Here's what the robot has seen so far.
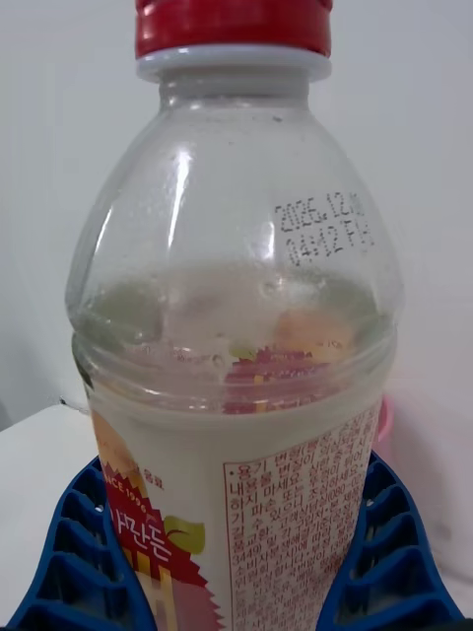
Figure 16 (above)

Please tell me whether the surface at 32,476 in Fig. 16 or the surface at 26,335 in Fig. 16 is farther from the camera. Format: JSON {"estimate": "surface at 26,335 in Fig. 16"}
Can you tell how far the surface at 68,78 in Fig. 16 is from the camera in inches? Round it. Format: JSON {"estimate_in": 20}
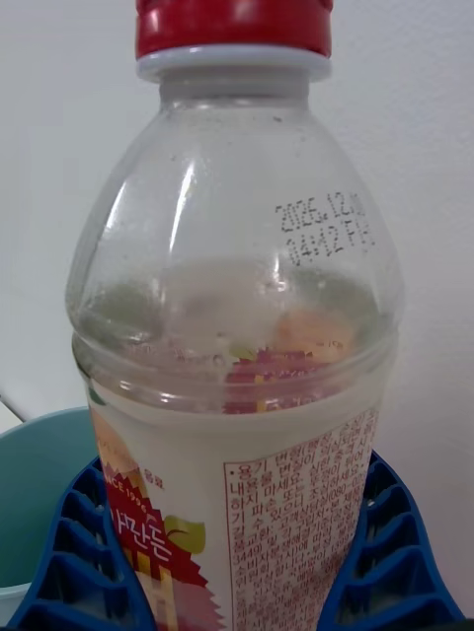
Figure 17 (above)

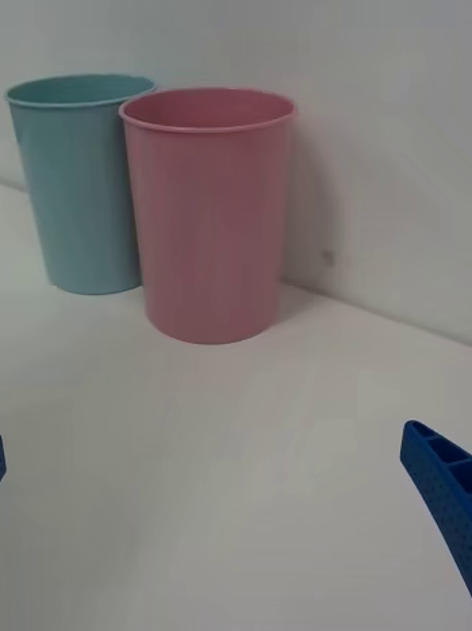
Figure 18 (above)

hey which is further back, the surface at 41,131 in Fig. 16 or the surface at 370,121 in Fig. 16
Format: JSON {"estimate": "surface at 41,131 in Fig. 16"}
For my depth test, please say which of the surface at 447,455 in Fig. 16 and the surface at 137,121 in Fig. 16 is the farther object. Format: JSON {"estimate": "surface at 137,121 in Fig. 16"}
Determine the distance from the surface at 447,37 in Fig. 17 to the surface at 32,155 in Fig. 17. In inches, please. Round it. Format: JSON {"estimate_in": 15}
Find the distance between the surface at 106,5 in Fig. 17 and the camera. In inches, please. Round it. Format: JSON {"estimate_in": 12}
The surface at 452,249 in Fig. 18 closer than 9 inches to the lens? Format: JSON {"estimate": false}
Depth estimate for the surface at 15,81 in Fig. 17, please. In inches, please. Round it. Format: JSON {"estimate_in": 15}
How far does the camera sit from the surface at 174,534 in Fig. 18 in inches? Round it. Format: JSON {"estimate_in": 15}
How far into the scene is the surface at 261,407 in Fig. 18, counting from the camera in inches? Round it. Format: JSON {"estimate_in": 19}
